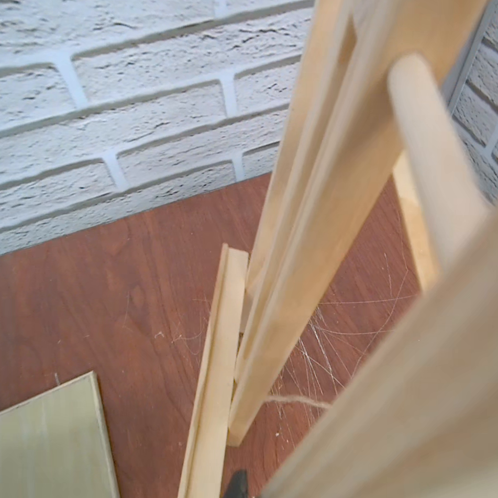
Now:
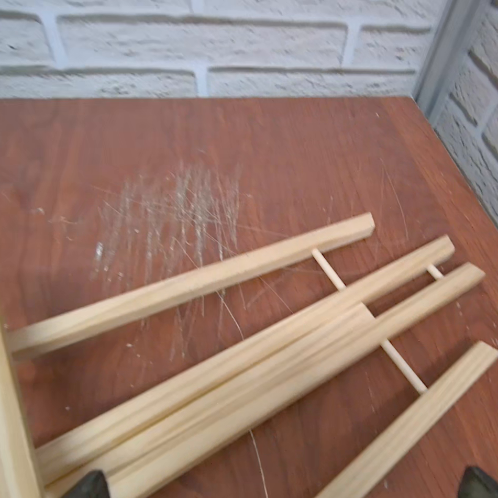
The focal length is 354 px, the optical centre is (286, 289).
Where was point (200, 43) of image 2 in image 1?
[236, 137]
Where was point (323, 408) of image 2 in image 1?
hidden
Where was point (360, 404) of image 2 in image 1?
hidden
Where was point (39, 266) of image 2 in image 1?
[182, 385]
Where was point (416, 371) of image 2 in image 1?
hidden
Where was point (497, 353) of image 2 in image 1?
out of view
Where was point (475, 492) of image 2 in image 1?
on the gripper
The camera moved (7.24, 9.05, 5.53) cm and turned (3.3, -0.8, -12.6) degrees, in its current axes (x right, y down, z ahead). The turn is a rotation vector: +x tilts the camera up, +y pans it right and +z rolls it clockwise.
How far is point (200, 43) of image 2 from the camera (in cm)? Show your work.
In image 1: (236, 137)
Lens distortion: small, but non-square pixels can throw off triangulation
Depth by eye ~ 37.5 cm
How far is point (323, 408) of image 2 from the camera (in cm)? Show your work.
In image 1: hidden, so can't triangulate
Depth by eye ~ 22.5 cm
